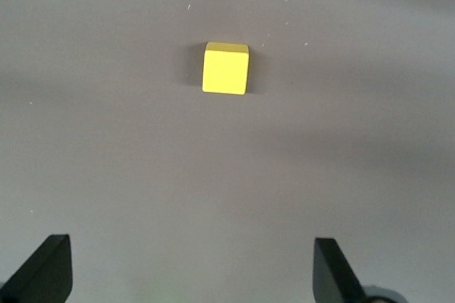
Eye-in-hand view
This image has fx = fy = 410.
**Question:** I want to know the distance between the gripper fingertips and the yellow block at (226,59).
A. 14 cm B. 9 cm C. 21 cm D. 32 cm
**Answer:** D. 32 cm

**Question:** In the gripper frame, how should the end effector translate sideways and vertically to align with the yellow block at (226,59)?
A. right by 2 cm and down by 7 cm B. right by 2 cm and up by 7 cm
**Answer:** B. right by 2 cm and up by 7 cm

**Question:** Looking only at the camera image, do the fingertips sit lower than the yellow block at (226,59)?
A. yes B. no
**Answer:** A. yes

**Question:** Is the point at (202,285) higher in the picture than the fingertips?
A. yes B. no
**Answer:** B. no

